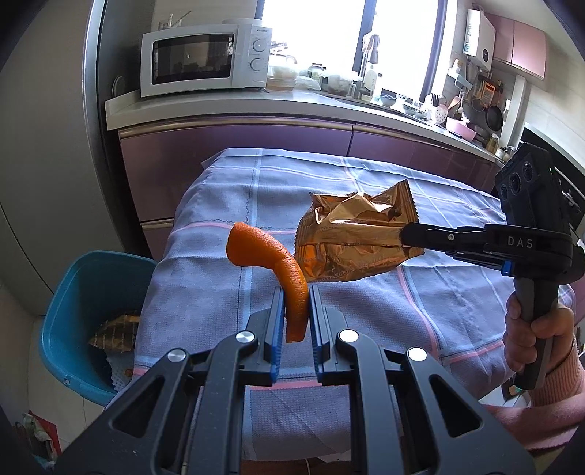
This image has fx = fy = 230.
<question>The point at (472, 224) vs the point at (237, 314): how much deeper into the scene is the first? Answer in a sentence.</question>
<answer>From the viewpoint, the point at (472, 224) is farther than the point at (237, 314) by approximately 186 millimetres.</answer>
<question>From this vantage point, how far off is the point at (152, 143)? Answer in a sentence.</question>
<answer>The distance from the camera to the point at (152, 143) is 482 millimetres.</answer>
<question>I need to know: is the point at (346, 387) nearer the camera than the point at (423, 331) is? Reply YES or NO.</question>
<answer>YES.</answer>
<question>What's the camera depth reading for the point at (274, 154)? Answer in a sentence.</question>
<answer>In camera coordinates, the point at (274, 154) has a depth of 397 millimetres.</answer>
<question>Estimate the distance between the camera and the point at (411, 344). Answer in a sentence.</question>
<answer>The range from the camera to the point at (411, 344) is 162 millimetres.</answer>
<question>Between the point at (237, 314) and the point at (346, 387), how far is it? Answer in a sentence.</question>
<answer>Measured point to point, the point at (346, 387) and the point at (237, 314) are 101 millimetres apart.</answer>
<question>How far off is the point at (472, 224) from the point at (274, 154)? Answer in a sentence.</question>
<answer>The distance separating the point at (274, 154) and the point at (472, 224) is roughly 420 millimetres.</answer>
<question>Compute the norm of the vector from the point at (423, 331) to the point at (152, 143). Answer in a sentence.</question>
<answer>The distance from the point at (423, 331) to the point at (152, 143) is 682 millimetres.</answer>
